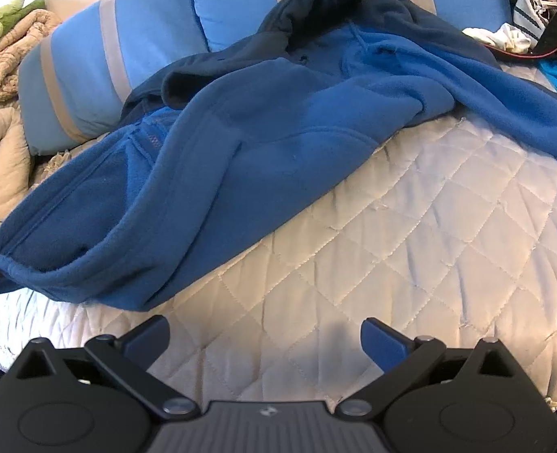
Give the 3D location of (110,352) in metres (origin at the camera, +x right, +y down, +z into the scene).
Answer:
(-0.050, 0.037, 0.073)

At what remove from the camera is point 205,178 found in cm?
21.9

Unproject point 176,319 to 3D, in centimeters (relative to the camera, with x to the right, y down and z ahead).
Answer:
(-8.3, 7.5, 22.7)

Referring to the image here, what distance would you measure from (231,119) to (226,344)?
0.190 metres

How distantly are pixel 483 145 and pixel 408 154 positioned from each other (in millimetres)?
82

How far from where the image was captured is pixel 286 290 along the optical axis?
216mm

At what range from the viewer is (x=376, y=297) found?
18.9 cm

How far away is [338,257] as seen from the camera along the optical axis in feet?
0.725

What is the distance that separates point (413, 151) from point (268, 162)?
0.141 metres

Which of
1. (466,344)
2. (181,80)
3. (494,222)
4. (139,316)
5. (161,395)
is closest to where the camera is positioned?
(161,395)

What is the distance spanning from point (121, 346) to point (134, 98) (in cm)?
60.0

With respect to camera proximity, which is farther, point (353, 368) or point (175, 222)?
point (175, 222)

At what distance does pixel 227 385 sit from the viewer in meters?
0.183

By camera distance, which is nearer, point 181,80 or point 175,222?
point 175,222

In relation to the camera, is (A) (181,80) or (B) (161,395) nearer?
(B) (161,395)

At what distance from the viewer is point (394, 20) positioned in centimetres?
33.9

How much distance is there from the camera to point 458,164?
9.22 inches

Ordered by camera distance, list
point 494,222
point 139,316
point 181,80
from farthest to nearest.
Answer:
point 181,80 > point 139,316 > point 494,222

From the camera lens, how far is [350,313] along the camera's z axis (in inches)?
7.43

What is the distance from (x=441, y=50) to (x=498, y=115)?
5.12 inches

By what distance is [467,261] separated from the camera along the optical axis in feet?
0.583

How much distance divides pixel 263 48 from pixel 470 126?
0.296 m

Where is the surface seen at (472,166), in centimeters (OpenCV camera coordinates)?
(17.5, -5.7, 22.7)
